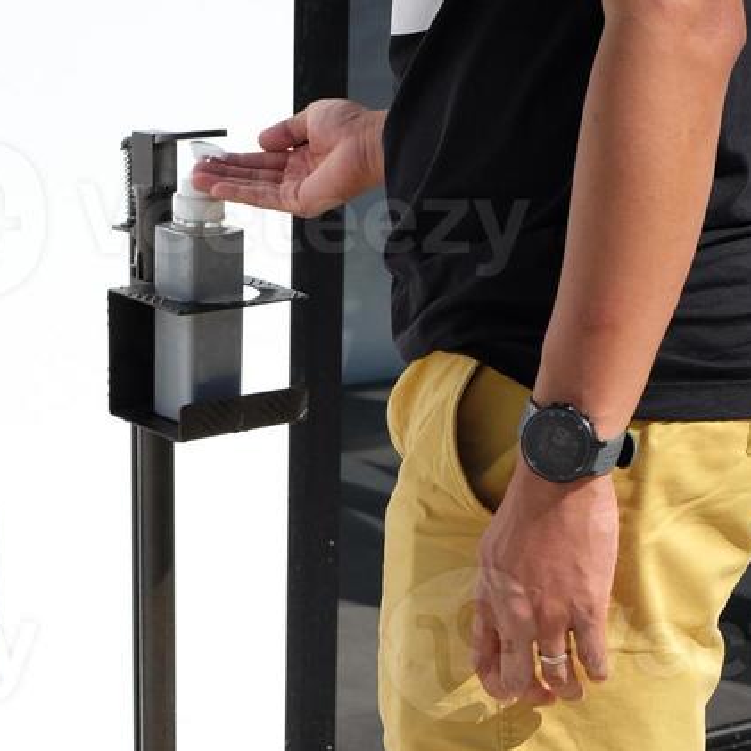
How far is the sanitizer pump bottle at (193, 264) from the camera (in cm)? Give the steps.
Opposite edges: (199, 140), (199, 408)
Actual span ≈ 25.9 cm
Span in the image = 408 − 140 = 268 px
Focal length ≈ 2130 px
Distance from the camera = focal length × actual span ÷ span in the image = 2130 × 25.9 ÷ 268 = 205.8 cm
